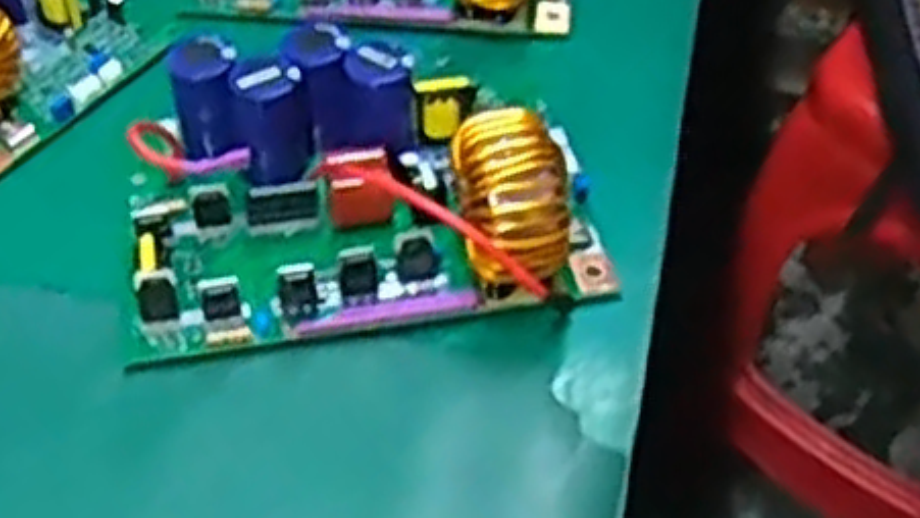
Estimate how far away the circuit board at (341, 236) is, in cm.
54.8
